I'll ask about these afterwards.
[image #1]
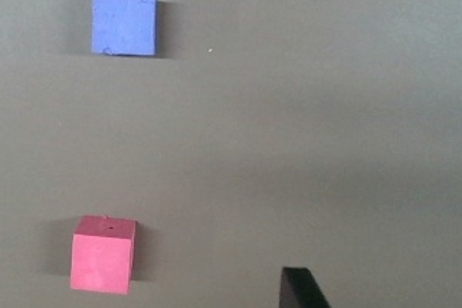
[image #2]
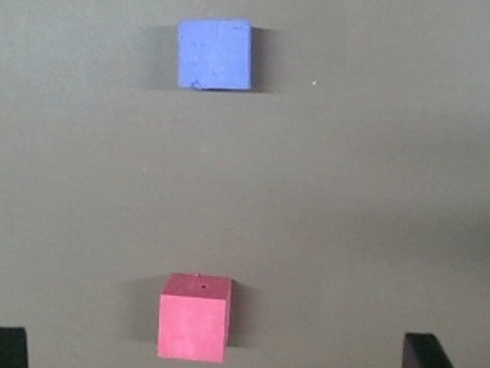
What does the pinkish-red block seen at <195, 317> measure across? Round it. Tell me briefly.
Roughly 6 centimetres.
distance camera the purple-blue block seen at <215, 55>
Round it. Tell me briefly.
Roughly 54 centimetres.
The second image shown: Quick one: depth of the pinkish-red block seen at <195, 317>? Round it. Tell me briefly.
Roughly 57 centimetres from the viewpoint.
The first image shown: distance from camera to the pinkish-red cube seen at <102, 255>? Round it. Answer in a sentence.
I'd estimate 57 centimetres.
